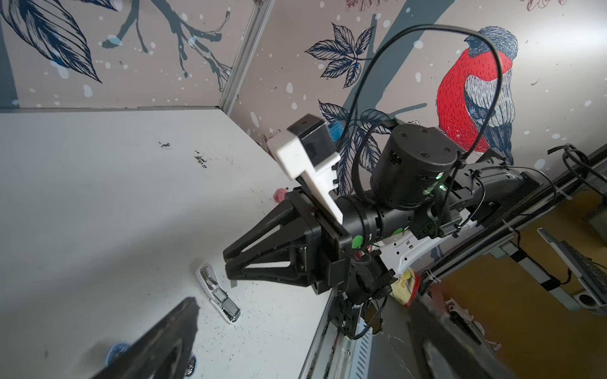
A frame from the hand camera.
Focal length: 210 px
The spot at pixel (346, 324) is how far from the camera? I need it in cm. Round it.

48 centimetres.

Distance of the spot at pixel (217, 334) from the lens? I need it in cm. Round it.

35 centimetres.

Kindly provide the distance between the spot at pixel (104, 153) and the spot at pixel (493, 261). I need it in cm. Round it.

111 centimetres.

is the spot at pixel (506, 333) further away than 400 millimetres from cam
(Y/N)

Y.

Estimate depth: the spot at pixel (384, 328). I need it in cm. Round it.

55 centimetres.

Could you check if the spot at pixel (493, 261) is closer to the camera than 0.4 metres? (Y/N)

N.

